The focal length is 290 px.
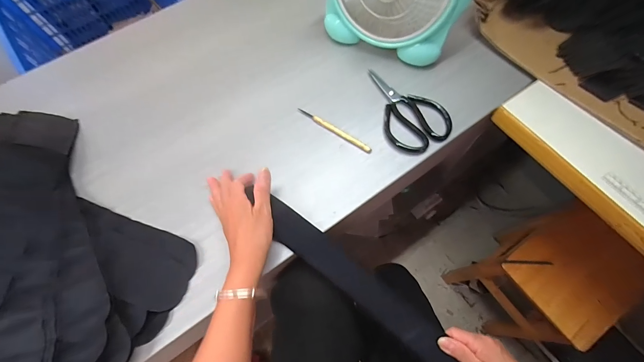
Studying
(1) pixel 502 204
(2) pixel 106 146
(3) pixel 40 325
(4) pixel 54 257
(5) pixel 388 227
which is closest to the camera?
(3) pixel 40 325

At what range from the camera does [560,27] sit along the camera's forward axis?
517mm

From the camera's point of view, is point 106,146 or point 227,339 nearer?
point 227,339

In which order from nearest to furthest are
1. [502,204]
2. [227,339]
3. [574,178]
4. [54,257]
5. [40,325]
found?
[227,339] < [40,325] < [54,257] < [574,178] < [502,204]

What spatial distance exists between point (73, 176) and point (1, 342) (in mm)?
240

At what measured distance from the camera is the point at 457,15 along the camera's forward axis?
442 mm

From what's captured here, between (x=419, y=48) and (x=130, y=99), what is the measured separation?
55.4 cm

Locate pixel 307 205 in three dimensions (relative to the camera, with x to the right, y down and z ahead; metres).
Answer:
(-0.022, 0.038, 0.439)

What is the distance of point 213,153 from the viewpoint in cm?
48.5

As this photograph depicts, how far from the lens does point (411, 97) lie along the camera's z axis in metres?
0.49

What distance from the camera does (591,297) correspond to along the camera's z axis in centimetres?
63.6

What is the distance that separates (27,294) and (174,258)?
161 mm

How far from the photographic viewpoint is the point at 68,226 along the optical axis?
1.296 feet

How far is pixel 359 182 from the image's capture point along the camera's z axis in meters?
0.45

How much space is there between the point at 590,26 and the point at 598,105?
0.14m

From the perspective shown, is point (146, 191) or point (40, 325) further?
point (146, 191)

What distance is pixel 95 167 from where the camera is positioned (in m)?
0.47

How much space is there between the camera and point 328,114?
20.13 inches

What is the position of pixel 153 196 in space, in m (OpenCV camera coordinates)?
(-0.265, 0.024, 0.452)

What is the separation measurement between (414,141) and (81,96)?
61.3cm

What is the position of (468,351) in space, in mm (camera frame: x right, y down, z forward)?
(197, 229, 386)

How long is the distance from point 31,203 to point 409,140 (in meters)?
0.55

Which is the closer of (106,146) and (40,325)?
(40,325)
